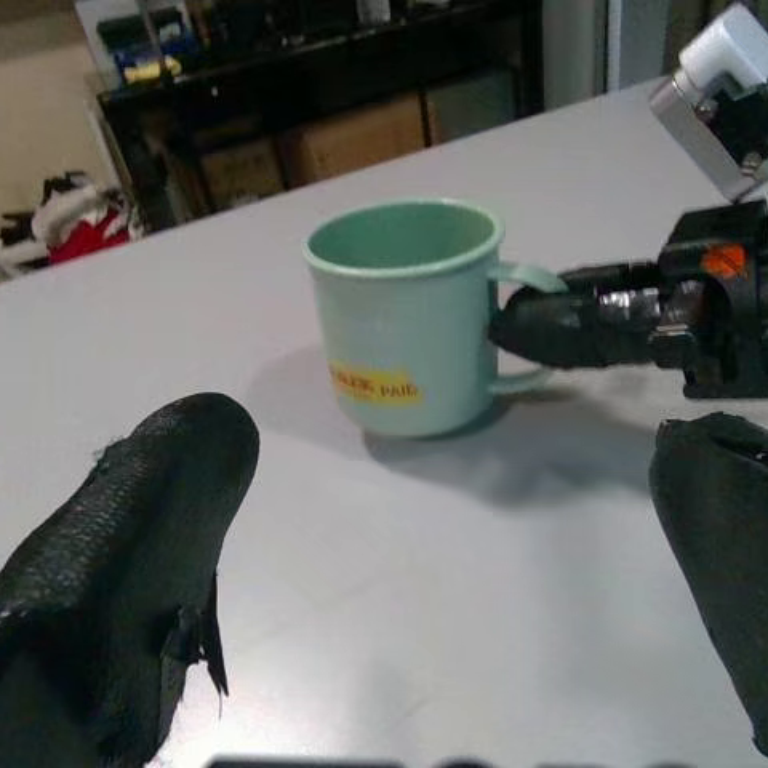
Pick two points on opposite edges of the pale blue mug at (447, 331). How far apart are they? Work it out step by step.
True size ≈ 11.0 cm
Edge pixels: (420, 201), (466, 423)
Apparent size = √((466 - 420)² + (423 - 201)²) = 227 px
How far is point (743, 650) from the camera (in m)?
0.080
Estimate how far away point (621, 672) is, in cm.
20.1
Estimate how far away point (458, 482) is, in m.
0.274
